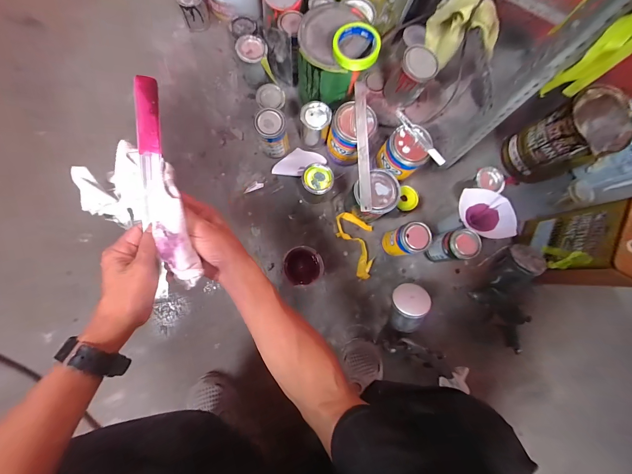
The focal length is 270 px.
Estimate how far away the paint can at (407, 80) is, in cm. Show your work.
Endpoints: (427, 48), (390, 105)
True size ~ 18.1 cm
Apparent size = sqrt((427 - 390)**2 + (105 - 48)**2) = 68 px
Depth = focal length * true size / apparent size = 270 * 18.1 / 68 = 71.9 cm
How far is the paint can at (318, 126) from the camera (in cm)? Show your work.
Endpoints: (314, 100), (314, 146)
True size ~ 12.0 cm
Apparent size = 146 - 100 = 46 px
Depth = focal length * true size / apparent size = 270 * 12.0 / 46 = 70.4 cm
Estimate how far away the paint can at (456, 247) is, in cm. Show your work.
Endpoints: (425, 251), (481, 247)
True size ~ 13.6 cm
Apparent size = sqrt((481 - 425)**2 + (251 - 247)**2) = 56 px
Depth = focal length * true size / apparent size = 270 * 13.6 / 56 = 65.6 cm
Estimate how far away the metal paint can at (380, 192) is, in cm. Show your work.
Endpoints: (373, 168), (373, 220)
True size ~ 12.9 cm
Apparent size = 220 - 168 = 52 px
Depth = focal length * true size / apparent size = 270 * 12.9 / 52 = 67.0 cm
